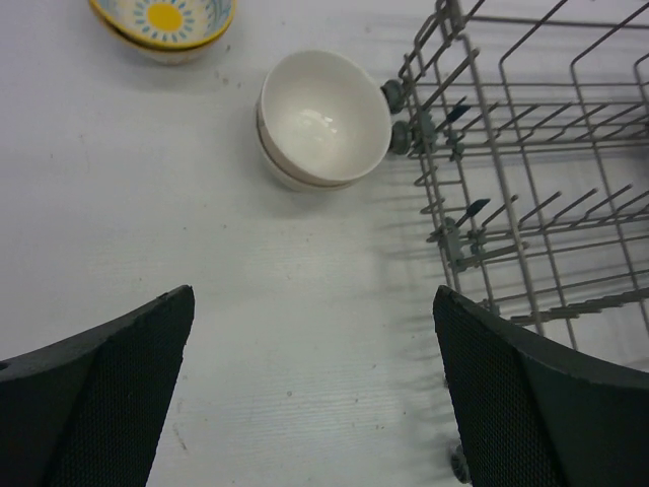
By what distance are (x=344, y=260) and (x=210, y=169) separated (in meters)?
0.16

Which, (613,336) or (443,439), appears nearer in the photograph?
(443,439)

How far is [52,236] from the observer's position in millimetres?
330

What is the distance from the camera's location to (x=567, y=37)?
538 mm

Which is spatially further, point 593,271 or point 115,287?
point 593,271

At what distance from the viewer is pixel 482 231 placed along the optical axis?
1.288ft

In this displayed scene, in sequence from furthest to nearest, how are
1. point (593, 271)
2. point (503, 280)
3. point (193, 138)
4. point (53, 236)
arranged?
1. point (593, 271)
2. point (503, 280)
3. point (193, 138)
4. point (53, 236)

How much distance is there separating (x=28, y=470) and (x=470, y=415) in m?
0.10

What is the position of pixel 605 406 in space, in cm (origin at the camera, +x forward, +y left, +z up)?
(5.7, -4.0, -2.3)

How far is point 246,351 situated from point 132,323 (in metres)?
0.26

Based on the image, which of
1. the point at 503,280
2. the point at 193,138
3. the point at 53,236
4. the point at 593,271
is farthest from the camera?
the point at 593,271

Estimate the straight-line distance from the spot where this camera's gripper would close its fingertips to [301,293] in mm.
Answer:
231

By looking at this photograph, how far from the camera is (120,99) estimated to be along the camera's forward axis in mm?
366

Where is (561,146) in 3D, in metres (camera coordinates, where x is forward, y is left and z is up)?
(0.496, -0.292, 0.127)

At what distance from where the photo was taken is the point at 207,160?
378 millimetres

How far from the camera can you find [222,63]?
1.312 feet

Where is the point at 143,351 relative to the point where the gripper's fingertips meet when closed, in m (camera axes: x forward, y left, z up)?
(-0.039, 0.044, -0.005)

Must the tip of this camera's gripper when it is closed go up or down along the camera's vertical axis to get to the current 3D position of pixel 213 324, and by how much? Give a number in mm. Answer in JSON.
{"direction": "down", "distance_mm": 44}

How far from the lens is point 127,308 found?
0.34m

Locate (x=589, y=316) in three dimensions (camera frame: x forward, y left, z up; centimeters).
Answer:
(45.8, -30.3, -8.1)

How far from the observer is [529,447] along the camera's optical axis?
0.08 metres

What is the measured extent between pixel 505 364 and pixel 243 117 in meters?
0.37

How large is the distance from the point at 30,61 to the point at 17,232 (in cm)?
15.8

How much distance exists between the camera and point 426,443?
0.38 metres

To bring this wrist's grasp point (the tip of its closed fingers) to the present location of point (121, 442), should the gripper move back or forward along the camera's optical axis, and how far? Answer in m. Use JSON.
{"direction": "back", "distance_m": 0.050}

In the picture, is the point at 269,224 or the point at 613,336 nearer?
the point at 269,224

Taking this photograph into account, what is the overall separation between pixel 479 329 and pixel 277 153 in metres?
0.24
